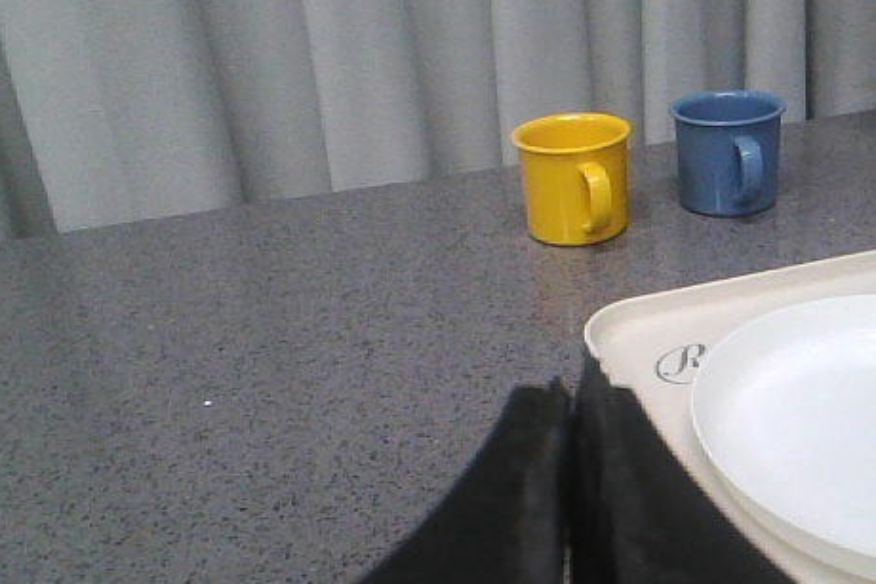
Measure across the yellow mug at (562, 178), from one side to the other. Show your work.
Physical size ≈ 6.8 cm
Opposite edges: (522, 178), (627, 178)
Size in the image = 627 − 522 = 105 px
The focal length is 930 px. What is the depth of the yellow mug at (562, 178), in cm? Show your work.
Depth = focal length × physical size / size in the image = 930 × 6.8 / 105 = 60.2 cm
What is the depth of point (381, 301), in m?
0.558
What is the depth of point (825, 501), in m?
0.361
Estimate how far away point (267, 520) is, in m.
0.379
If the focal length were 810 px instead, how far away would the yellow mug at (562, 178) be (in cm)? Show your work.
Depth = focal length × physical size / size in the image = 810 × 6.8 / 105 = 52.5 cm
